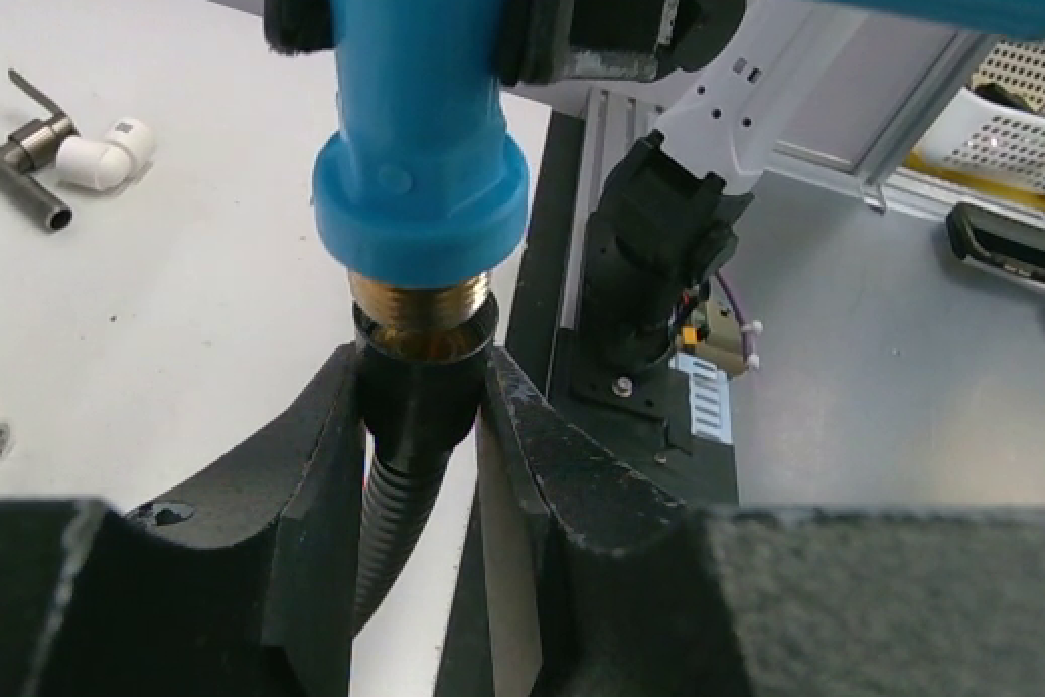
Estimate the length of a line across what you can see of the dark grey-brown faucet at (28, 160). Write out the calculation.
Actual size ≈ 7.4 cm
Endpoints: (4, 192), (64, 114)
Apparent size = √((64 − 4)² + (192 − 114)²) = 98 px
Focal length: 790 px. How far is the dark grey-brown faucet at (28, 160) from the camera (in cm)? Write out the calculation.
Depth = focal length × actual size ÷ apparent size = 790 × 7.4 ÷ 98 = 59.7 cm
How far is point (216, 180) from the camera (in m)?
0.615
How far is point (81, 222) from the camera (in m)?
0.557
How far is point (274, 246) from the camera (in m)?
0.579
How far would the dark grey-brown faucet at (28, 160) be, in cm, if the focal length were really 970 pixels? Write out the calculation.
Depth = focal length × actual size ÷ apparent size = 970 × 7.4 ÷ 98 = 73.2 cm
